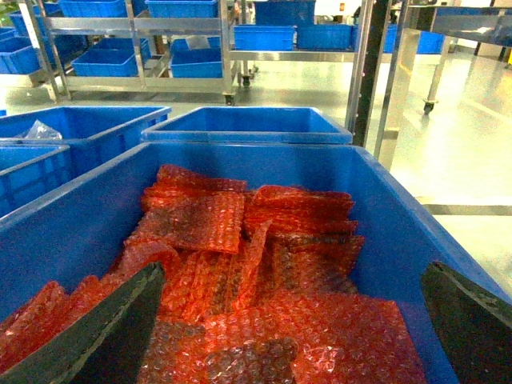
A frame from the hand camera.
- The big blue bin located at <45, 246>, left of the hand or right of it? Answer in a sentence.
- I'd say left.
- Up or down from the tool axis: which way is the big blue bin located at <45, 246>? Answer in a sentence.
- It's down.
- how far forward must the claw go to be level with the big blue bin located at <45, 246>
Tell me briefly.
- About 14.1 centimetres along the axis.
